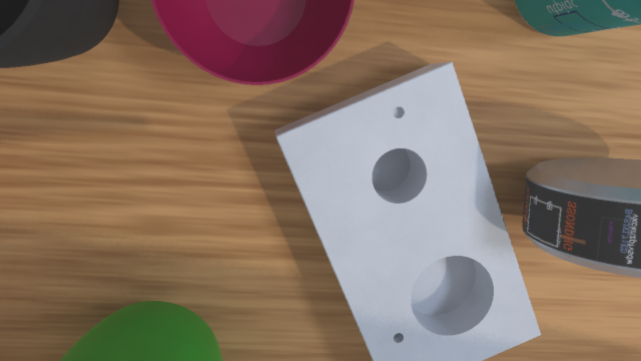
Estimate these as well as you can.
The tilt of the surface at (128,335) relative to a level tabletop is 88°.
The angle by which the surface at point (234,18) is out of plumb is 90°.
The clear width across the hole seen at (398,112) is 0.5 cm.
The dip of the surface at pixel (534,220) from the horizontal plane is 87°.
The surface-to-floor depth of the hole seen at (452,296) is 2.1 cm.
